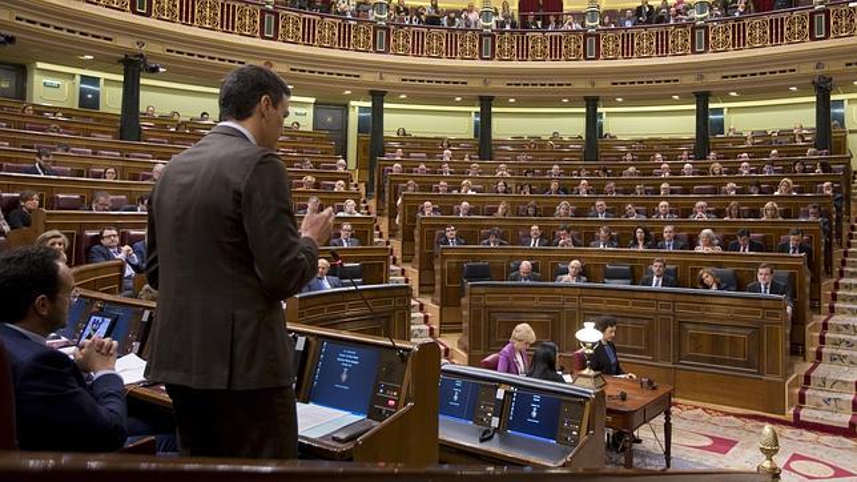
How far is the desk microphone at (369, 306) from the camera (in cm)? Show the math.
Edges: (330, 251), (400, 358)
Actual size across the line of sight ≈ 39.0 cm
Size in pixels = √((400 - 330)² + (358 - 251)²) = 128 px
Focal length ≈ 650 px
Depth = focal length × actual size / size in pixels = 650 × 39.0 / 128 = 198.0 cm
